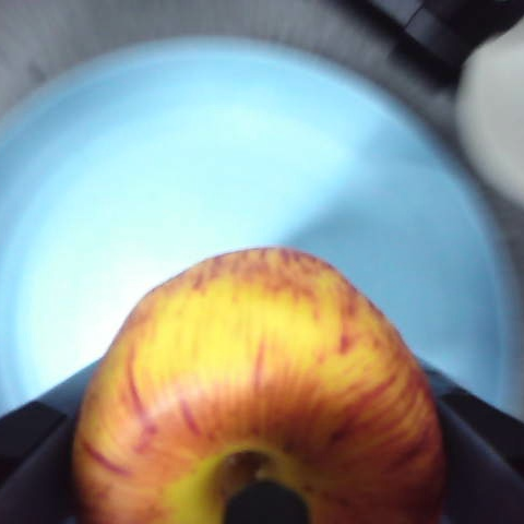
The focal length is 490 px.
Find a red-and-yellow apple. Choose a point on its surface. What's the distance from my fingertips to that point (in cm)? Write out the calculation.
Where the fingertips would meet: pixel (258, 355), depth: about 13.4 cm
Red-and-yellow apple: pixel (261, 328), depth: about 8.2 cm
Forward = object depth - fingertip depth = 8.2 - 13.4 = -5.2 cm
Right of the fingertips: about 0.1 cm
Down from the fingertips: about -1.5 cm
Total distance = sqrt(forward^2 + right^2 + down^2) = sqrt((-5.2)^2 + 0.1^2 + (-1.5)^2) = 5.4 cm
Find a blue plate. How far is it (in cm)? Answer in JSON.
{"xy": [152, 218], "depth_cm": 18.5}
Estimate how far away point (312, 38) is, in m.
0.18
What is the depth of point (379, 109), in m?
0.16
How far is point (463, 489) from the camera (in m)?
0.09
